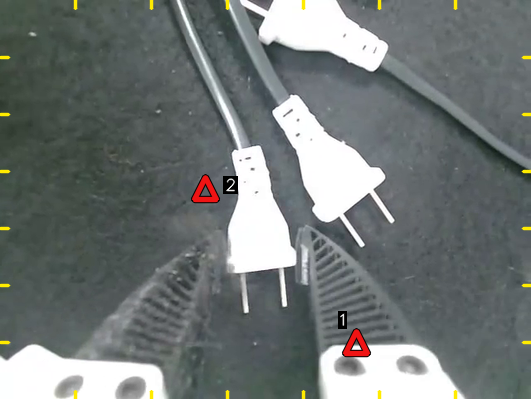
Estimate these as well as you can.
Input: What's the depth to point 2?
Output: About 12.5 centimeters
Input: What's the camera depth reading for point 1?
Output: About 8.3 centimeters
